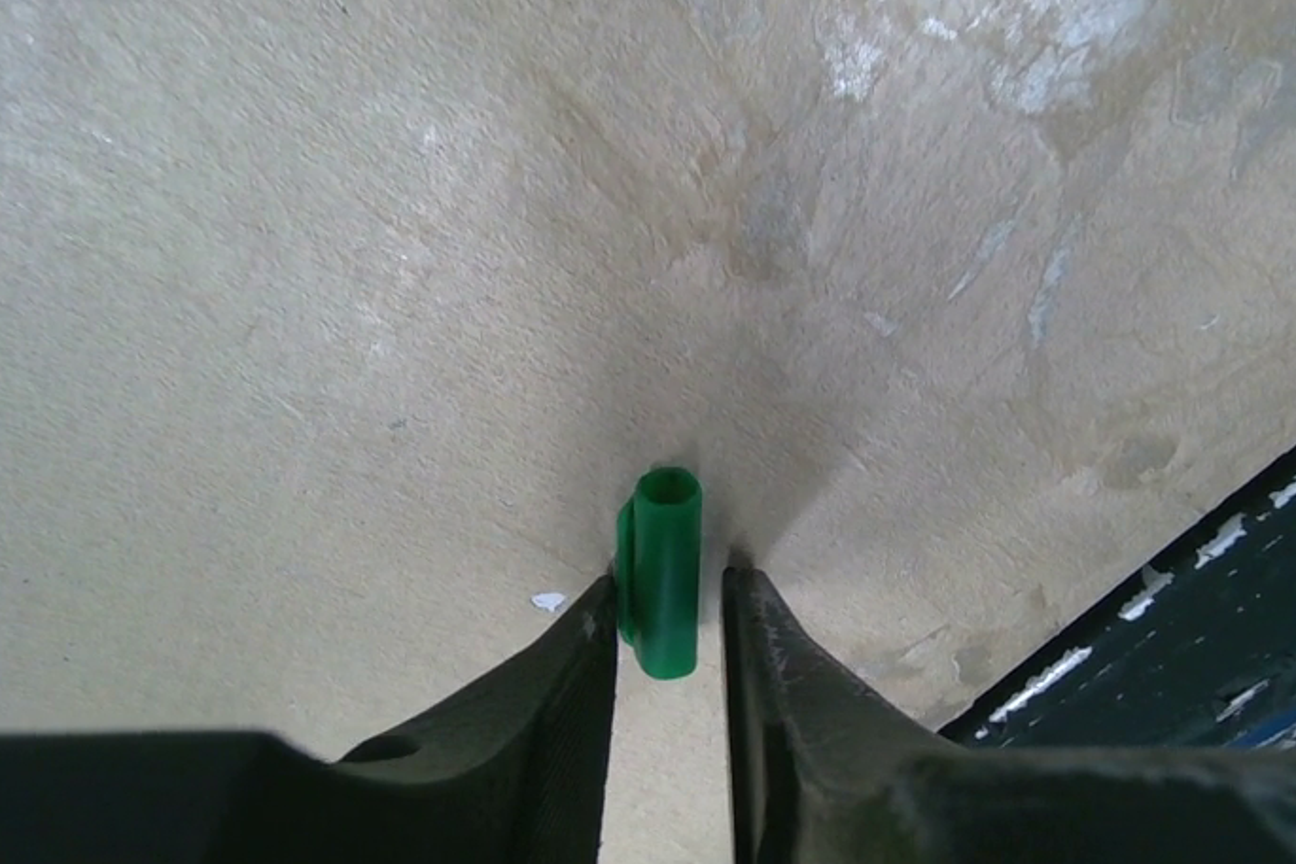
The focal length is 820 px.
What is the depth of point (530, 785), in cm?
6.1
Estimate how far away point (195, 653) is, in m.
0.151
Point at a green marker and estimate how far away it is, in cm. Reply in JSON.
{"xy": [659, 518], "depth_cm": 13.1}
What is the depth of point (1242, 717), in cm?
18.6
